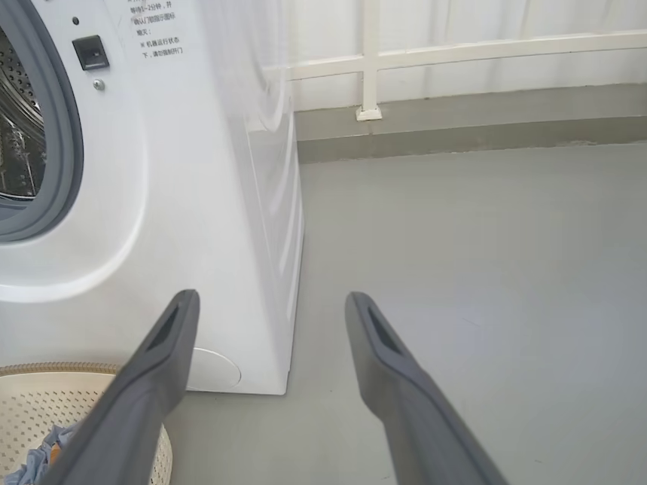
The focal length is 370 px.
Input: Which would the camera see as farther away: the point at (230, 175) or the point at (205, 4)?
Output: the point at (230, 175)
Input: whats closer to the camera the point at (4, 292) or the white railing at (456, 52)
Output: the point at (4, 292)
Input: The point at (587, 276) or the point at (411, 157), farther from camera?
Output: the point at (411, 157)
